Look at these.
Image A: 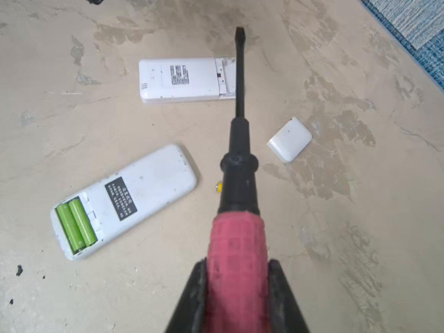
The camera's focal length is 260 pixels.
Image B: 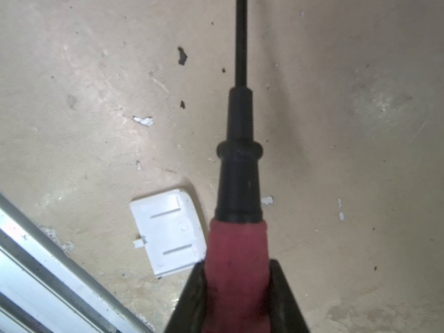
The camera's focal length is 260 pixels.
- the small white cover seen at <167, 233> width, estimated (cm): 4.0
